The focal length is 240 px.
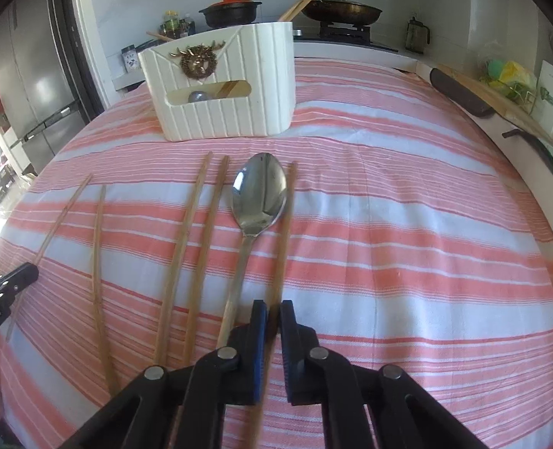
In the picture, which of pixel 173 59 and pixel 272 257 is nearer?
pixel 272 257

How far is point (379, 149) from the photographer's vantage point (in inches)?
8.63

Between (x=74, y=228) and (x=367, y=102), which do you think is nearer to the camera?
(x=74, y=228)

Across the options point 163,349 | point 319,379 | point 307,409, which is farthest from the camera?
point 163,349

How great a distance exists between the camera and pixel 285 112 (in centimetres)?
23.3

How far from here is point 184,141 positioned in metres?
0.258

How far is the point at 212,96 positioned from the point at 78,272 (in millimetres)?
208

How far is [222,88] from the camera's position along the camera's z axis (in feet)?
0.668

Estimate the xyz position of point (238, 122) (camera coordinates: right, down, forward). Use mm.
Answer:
(-40, -108, 231)

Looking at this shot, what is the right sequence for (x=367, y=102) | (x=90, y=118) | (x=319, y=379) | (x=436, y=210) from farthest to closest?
(x=90, y=118) → (x=367, y=102) → (x=436, y=210) → (x=319, y=379)

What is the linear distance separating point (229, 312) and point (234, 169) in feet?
0.426

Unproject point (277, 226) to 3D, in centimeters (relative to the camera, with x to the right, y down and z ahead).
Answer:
(0.1, 0.1, 16.1)

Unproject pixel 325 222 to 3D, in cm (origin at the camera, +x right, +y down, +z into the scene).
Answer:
(3.4, -0.2, 16.1)

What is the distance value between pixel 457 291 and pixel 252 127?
0.235 metres

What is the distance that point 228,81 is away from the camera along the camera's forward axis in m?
0.198

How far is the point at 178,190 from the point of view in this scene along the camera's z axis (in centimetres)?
19.4

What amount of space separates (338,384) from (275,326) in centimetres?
6.2

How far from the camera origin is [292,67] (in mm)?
232

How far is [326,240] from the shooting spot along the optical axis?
0.498 feet

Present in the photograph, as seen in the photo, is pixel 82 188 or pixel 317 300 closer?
pixel 317 300

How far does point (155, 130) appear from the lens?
0.289 m

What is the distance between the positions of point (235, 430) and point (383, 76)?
631mm

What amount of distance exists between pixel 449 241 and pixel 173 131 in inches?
11.71
